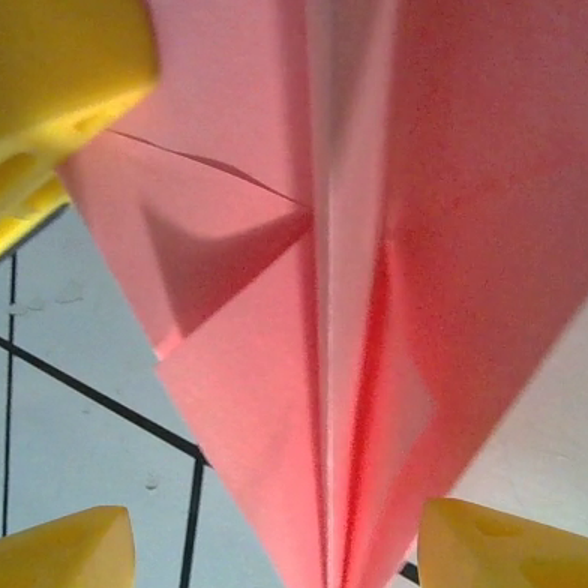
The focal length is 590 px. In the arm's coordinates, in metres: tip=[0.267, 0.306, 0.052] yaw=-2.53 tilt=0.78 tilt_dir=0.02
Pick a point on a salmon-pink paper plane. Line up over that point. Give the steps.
Salmon-pink paper plane: at (395, 155)
Spot straight below the gripper: (317, 509)
Offset right in the picture ≈ 0.012 m
Offset up in the picture ≈ 0.060 m
Picture right, in the arm's axes = (cos(yaw), sin(yaw)) = (cos(-2.53), sin(-2.53)) = (-0.819, -0.574)
Picture up, in the arm's axes = (-sin(yaw), cos(yaw)) = (0.574, -0.819)
Move = offset right × picture right + offset up × picture up = 0.012 × (-0.819, -0.574) + 0.060 × (0.574, -0.819) = (0.025, -0.056) m
New position = tip + move = (0.267, 0.306) + (0.025, -0.056) = (0.292, 0.250) m
Distance to move = √(0.025² + (-0.056)²) = 0.061 m
Lined up to begin with (within 0.02 m)? 0.061 ≥ 0.02, so no
